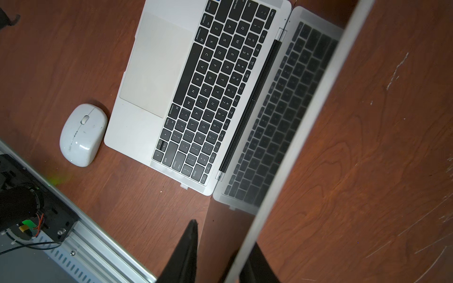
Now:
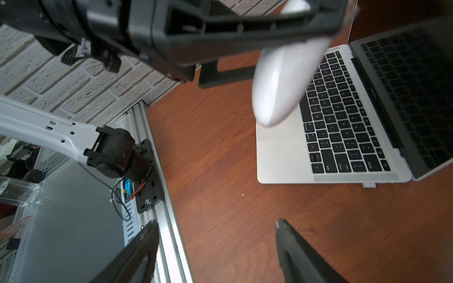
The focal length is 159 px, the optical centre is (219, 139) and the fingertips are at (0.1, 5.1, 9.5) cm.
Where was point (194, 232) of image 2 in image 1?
[128, 236]
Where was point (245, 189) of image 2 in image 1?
[162, 186]
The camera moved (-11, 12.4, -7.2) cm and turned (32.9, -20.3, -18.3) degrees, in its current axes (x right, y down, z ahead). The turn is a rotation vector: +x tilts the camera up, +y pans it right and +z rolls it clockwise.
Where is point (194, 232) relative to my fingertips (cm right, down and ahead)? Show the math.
Match in image 1: (128, 236)
Lens distortion: small
With the camera's turn undone = (128, 236) rotated by (-32.9, 20.3, 18.3) degrees = (108, 345)
Parallax in y = 345 − 232 = 113 px
Pixels from centre = 345 − 139 = 206 px
Depth = (focal length × move down − pixels from centre × move ahead) / parallax = (159 × 12.4 − 206 × (-7.2)) / 113 = (1971.6 − (-1483.2)) / 113 = 3454.8 / 113 = 30.6 cm
Right of the camera ≈ -4.9 cm
Down from the camera ≈ 16.8 cm
Offset = (right, down, depth) − fingertips = (-4.9, 16.8, 30.6) − (0.1, 5.1, 9.5) = (-5.0, 11.7, 21.1) cm
Between the fingers? no
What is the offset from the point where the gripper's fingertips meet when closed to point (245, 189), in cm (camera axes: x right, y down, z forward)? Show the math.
Match in image 1: (162, 186)
Lens distortion: small
With the camera's turn undone = (162, 186) rotated by (-32.9, 20.3, 18.3) degrees = (179, 288)
Parallax in y = 288 − 189 = 99 px
Pixels from centre = 288 − 139 = 149 px
Depth = (focal length × move down − pixels from centre × move ahead) / parallax = (159 × 12.4 − 149 × (-7.2)) / 99 = (1971.6 − (-1072.8)) / 99 = 3044.4 / 99 = 30.8 cm
Right of the camera ≈ 5.0 cm
Down from the camera ≈ 9.1 cm
Offset = (right, down, depth) − fingertips = (5.0, 9.1, 30.8) − (0.1, 5.1, 9.5) = (4.9, 4.0, 21.3) cm
Between the fingers? no
